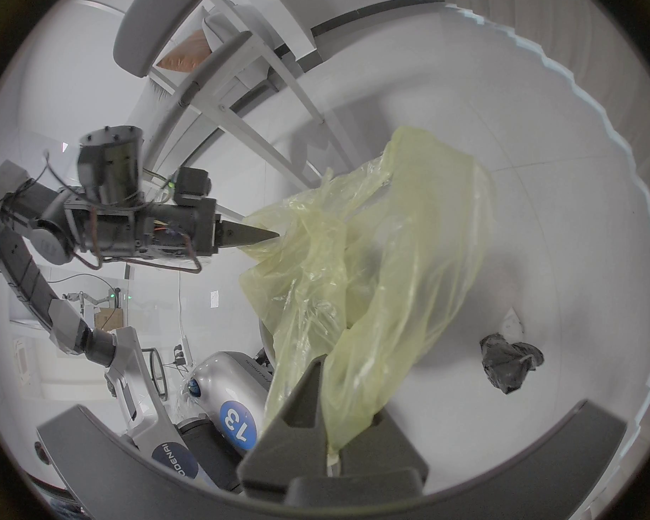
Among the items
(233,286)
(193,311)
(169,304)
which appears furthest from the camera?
(169,304)

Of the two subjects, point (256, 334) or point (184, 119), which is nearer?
point (256, 334)

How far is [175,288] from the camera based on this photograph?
980 mm

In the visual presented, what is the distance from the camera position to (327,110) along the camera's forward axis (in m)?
0.630

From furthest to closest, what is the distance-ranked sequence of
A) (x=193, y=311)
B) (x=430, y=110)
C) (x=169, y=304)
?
1. (x=169, y=304)
2. (x=193, y=311)
3. (x=430, y=110)

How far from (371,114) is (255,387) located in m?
0.827

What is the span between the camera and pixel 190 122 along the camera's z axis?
88.2cm

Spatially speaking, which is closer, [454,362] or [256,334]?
[454,362]

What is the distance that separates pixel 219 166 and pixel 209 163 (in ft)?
0.711

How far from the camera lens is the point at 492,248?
12.35 inches

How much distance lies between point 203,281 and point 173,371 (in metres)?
0.705

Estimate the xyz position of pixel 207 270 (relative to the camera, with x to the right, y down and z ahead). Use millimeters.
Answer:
(-574, 51, 809)

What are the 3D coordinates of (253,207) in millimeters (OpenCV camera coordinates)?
(-292, -216, 711)

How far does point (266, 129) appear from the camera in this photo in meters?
0.813

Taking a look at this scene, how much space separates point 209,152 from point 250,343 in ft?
4.570

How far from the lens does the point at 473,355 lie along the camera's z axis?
29.6cm

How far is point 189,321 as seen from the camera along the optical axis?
33.24 inches

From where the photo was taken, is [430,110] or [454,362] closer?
[454,362]

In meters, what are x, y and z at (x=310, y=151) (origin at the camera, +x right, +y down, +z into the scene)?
(-0.056, -0.399, 0.620)

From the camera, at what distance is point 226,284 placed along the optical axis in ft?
2.347

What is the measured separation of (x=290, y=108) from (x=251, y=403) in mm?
1123

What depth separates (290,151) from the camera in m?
0.676

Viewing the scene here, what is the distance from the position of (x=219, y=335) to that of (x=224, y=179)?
0.797 m
